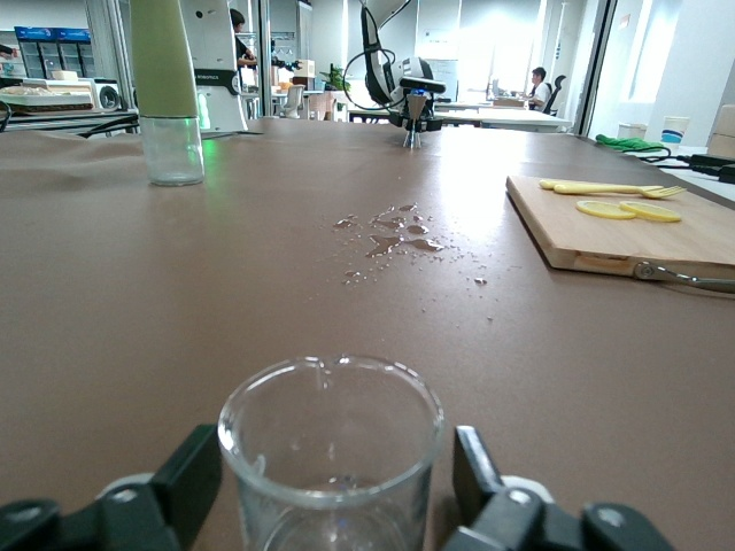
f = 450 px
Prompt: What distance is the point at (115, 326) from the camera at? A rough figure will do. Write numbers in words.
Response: Two hundred forty-one millimetres

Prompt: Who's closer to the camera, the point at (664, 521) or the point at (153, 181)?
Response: The point at (664, 521)

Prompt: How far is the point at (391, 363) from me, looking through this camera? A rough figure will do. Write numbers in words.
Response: Two hundred fourteen millimetres

